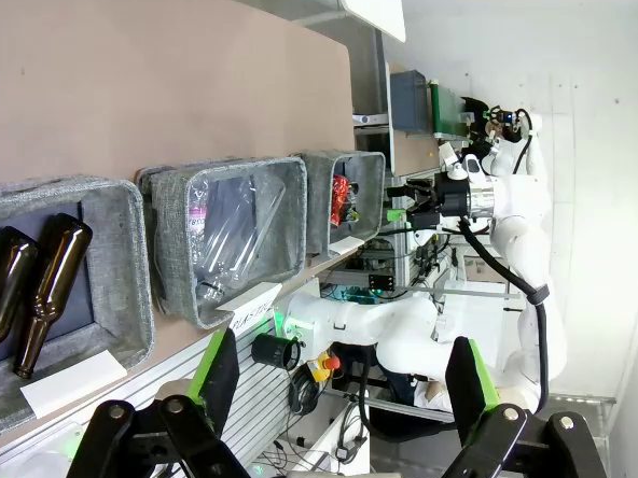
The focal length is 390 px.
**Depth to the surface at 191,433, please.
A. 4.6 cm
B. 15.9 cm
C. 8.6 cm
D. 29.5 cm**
C.

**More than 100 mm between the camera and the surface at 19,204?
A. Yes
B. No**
A.

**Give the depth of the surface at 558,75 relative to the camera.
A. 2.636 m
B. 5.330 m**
A.

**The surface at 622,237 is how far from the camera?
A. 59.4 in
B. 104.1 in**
B.

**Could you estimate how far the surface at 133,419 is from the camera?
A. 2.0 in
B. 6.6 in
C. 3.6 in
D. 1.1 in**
C.

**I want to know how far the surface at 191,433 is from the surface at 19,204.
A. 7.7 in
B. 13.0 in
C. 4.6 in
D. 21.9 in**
B.

